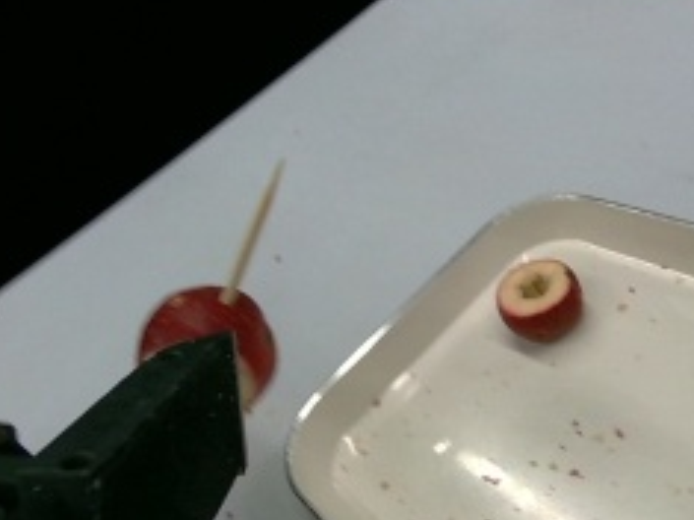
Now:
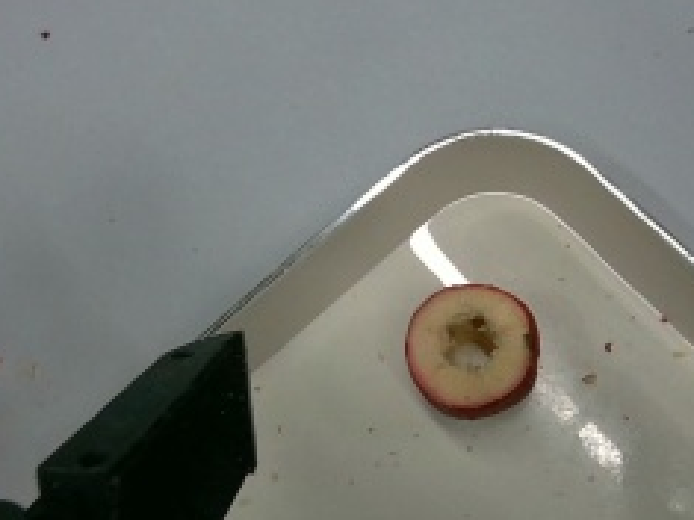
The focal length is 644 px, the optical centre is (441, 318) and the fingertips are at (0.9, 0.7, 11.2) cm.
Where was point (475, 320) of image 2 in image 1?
[535, 281]
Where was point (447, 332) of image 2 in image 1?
[520, 288]
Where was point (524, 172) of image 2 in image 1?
[563, 223]
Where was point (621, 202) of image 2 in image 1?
[622, 210]
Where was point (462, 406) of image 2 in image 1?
[533, 316]
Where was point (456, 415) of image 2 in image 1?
[538, 340]
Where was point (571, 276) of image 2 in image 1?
[600, 266]
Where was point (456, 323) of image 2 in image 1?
[525, 284]
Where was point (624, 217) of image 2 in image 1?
[626, 217]
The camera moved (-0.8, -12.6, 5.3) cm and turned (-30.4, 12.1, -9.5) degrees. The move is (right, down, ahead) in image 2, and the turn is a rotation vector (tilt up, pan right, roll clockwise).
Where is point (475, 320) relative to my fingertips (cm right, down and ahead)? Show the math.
Match in image 1: (535, 281)
Lens distortion: small
Corrected for the turn = (535, 281) rotated by (30.4, -12.1, 9.5) degrees = (438, -100)
Disparity in y = -100 - 320 = -420 px
Pixels from centre = -100 - 318 = -418 px
Depth = (focal length * move down - pixels from centre * move ahead) / disparity = (644 * (-12.6) - (-418) * 5.3) / (-420) = (-8114.4 - (-2215.4)) / (-420) = -5899 / (-420) = 14.0 cm
Right of the camera = (x - centre x) * depth / focal length = (475 - 441) * 14.0 / 644 = 0.7 cm
Down from the camera = (y - centre y) * depth / focal length = (320 - 318) * 14.0 / 644 = 0.0 cm
Offset = (right, down, depth) - fingertips = (0.7, 0.0, 14.0) - (0.9, 0.7, 11.2) = (-0.2, -0.7, 2.8) cm
Between the fingers? no
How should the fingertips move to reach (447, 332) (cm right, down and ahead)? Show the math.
Match in image 1: (520, 288)
Lens distortion: small
Corrected for the turn = (520, 288) rotated by (30.4, -12.1, 9.5) degrees = (420, -95)
Disparity in y = -95 - 332 = -427 px
Pixels from centre = -95 - 318 = -413 px
Depth = (focal length * move down - pixels from centre * move ahead) / disparity = (644 * (-12.6) - (-413) * 5.3) / (-427) = (-8114.4 - (-2188.9)) / (-427) = -5925.5 / (-427) = 13.9 cm
Right of the camera = (x - centre x) * depth / focal length = (447 - 441) * 13.9 / 644 = 0.1 cm
Down from the camera = (y - centre y) * depth / focal length = (332 - 318) * 13.9 / 644 = 0.3 cm
Offset = (right, down, depth) - fingertips = (0.1, 0.3, 13.9) - (0.9, 0.7, 11.2) = (-0.8, -0.4, 2.7) cm
Between the fingers? no
